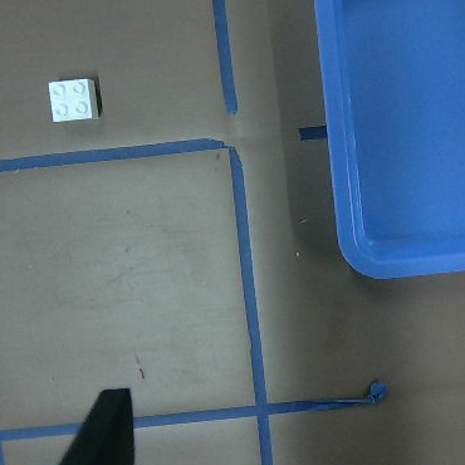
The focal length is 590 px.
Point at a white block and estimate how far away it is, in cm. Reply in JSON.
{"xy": [73, 97], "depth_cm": 47.7}
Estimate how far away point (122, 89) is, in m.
0.482
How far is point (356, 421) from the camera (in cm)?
53.1
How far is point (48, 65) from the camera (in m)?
0.478
